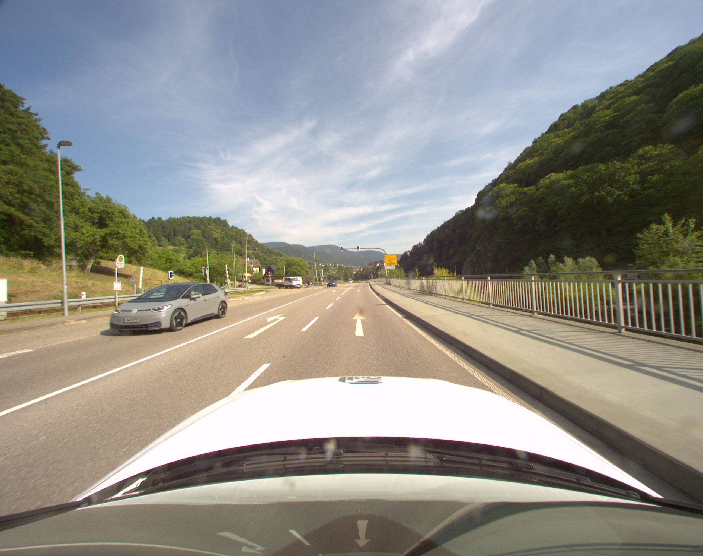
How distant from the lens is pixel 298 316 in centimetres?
1124

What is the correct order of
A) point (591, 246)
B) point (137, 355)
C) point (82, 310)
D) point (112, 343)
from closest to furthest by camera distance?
point (137, 355)
point (112, 343)
point (82, 310)
point (591, 246)

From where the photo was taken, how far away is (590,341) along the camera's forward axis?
4813 millimetres

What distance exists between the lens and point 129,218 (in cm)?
3230

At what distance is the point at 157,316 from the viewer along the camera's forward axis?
8.58 metres

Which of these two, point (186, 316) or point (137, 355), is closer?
point (137, 355)

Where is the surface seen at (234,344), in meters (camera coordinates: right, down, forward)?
(-2.93, 1.61, 6.31)

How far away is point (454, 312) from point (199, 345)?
26.3 feet

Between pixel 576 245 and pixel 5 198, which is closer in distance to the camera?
pixel 5 198

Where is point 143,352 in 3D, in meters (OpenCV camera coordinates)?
(-4.77, 1.67, 5.88)

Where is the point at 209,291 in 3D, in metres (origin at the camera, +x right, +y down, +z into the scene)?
(-5.97, 0.61, 10.67)

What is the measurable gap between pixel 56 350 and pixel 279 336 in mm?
5138

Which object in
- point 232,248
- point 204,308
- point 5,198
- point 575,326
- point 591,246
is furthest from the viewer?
point 591,246

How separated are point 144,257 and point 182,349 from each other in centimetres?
3345

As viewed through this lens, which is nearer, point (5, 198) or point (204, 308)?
point (204, 308)

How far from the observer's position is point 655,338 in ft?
15.3

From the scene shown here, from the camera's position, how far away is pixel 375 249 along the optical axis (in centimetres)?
4728

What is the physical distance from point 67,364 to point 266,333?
392 cm

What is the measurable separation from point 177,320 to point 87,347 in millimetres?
2202

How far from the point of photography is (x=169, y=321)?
8.47 metres

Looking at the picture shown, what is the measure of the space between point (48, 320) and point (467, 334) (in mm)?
16259

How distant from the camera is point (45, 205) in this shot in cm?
2454

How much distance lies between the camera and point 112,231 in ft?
93.8
